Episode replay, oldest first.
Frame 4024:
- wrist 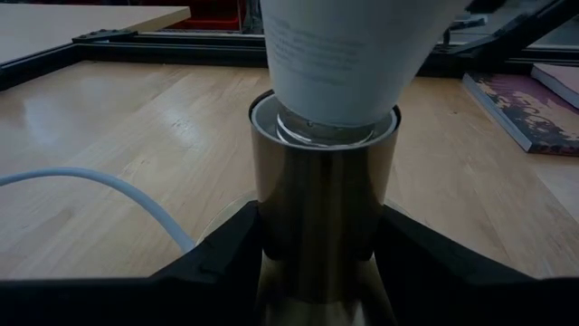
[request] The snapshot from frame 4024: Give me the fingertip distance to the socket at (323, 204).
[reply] 1.4 in
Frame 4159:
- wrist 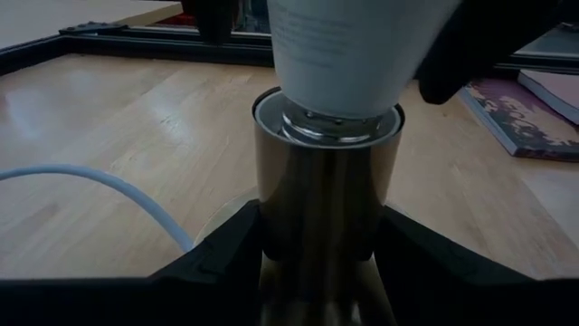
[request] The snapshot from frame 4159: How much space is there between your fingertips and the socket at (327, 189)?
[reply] 1.6 in
